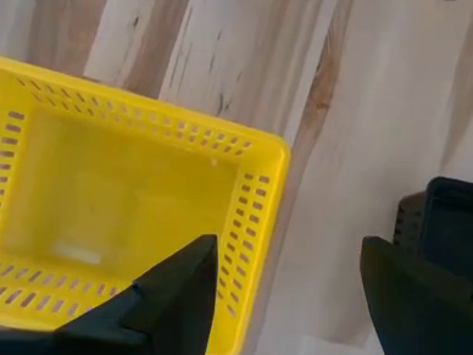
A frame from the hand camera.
Tapping the yellow basket seen at (81, 177) on its left edge sends it which way, away from the centre or toward the centre of the image?
toward the centre
Which way should the camera pan to push the yellow basket seen at (81, 177) out of the frame as quickly as possible: left or right?
right
